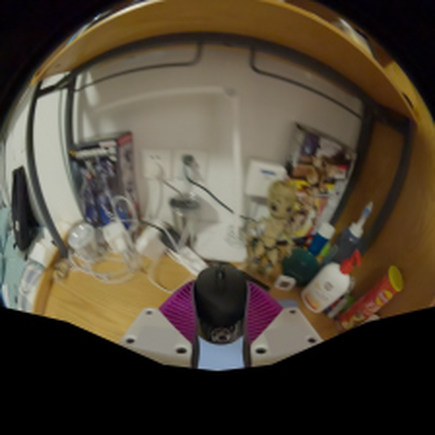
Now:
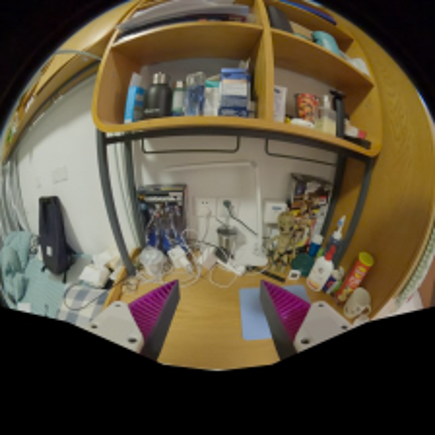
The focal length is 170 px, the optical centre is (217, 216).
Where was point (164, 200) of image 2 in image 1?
[94, 155]
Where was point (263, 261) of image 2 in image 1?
[239, 254]
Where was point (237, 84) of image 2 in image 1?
out of view
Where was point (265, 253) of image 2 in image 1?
[243, 242]
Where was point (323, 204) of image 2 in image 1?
[341, 179]
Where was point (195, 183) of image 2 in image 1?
[141, 127]
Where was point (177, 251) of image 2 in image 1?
[113, 229]
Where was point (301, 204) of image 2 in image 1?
[310, 173]
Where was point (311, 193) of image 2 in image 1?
[326, 157]
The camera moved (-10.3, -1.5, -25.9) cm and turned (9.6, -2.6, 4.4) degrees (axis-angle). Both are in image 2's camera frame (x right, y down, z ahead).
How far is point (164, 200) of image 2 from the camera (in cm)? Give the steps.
In image 1: (94, 155)
Lens distortion: too large to triangulate
Estimated depth ≈ 61.3 cm
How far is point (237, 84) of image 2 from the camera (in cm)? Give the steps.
In image 1: out of view, so can't triangulate
Estimated depth ≈ 29.2 cm
